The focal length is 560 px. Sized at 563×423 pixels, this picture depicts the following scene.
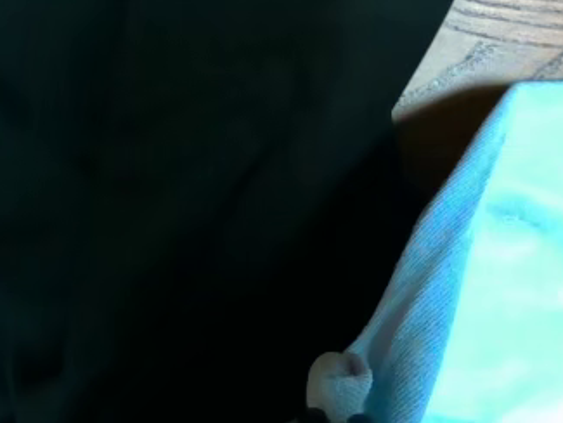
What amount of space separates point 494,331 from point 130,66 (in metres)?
0.169

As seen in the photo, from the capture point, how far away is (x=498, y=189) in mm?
206

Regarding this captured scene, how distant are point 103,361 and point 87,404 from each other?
0.75 inches

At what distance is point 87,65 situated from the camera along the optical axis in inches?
7.73

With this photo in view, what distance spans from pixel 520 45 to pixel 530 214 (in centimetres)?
6.2

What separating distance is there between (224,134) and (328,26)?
49 mm

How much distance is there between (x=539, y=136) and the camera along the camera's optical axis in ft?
0.658

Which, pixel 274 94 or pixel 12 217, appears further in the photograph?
pixel 12 217

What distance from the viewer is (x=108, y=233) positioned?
0.206 m

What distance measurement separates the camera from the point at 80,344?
0.209m

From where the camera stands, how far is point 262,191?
0.195m

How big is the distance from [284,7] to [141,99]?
5.7 centimetres

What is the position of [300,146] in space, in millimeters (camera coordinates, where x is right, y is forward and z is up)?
(7, 192, 22)

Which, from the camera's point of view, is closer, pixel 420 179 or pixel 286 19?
pixel 286 19

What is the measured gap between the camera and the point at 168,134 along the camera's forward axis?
198 millimetres

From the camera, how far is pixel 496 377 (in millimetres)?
224

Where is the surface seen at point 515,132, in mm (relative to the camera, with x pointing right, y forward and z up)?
(86, 200, 29)

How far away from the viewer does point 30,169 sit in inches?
8.16

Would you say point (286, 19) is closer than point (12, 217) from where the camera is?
Yes

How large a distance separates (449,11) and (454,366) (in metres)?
0.138

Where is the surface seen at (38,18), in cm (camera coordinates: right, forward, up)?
(-7.8, 19.5, 6.3)
